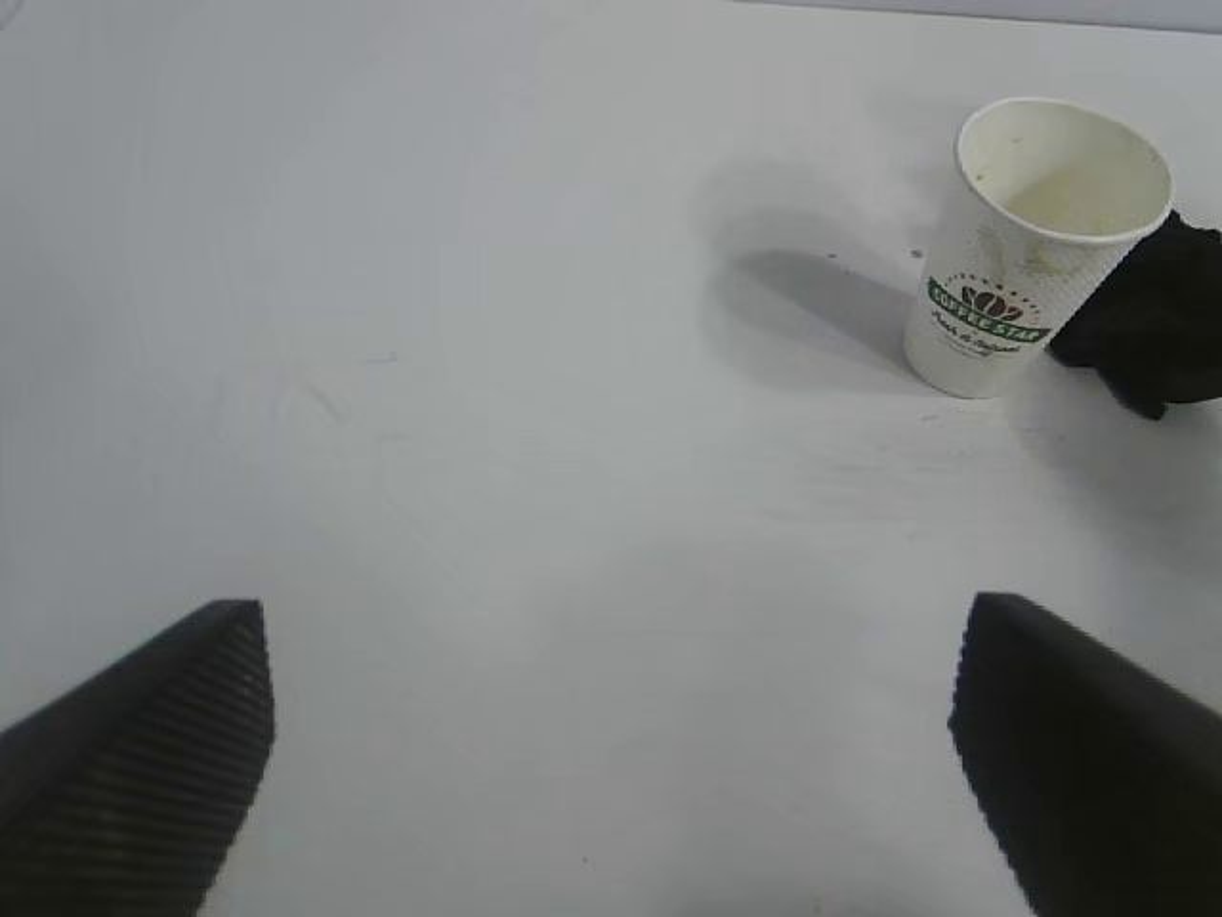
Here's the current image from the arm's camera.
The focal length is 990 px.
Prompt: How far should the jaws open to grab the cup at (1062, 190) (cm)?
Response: Roughly 7.1 cm

